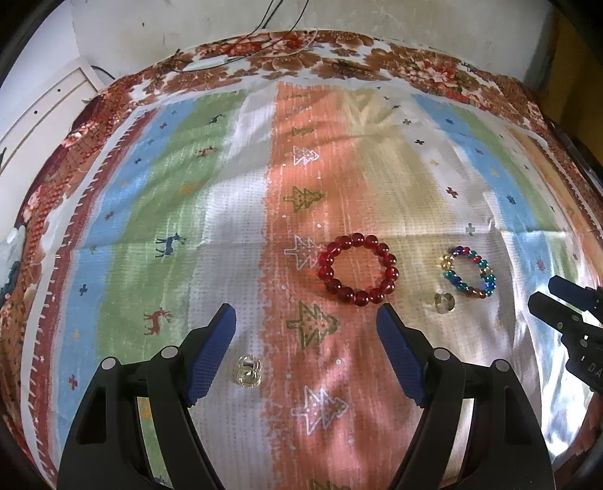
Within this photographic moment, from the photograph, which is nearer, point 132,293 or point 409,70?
point 132,293

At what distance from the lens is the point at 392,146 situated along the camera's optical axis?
0.300 m

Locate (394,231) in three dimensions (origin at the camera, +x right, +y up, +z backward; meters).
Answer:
(0.090, 0.017, -0.223)

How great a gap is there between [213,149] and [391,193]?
0.251 metres

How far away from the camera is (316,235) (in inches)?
8.76

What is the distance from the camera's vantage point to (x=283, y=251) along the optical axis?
0.213 metres

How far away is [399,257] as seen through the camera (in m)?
0.209

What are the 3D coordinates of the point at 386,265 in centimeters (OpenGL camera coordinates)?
(7.5, -1.5, -20.4)

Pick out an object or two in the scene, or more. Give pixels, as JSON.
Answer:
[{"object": "red bracelet", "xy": [356, 268]}, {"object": "shiny metallic ring", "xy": [443, 301]}]

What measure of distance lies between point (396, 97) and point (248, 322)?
0.514m

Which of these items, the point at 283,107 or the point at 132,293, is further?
the point at 283,107

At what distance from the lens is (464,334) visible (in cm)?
16.7

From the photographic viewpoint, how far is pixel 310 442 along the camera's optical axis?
12.6 centimetres

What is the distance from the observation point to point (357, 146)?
297 millimetres

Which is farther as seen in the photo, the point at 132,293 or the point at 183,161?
the point at 183,161

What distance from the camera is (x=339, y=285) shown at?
19.2cm

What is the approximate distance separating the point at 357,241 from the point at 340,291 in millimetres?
53

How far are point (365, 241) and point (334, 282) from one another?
53 millimetres
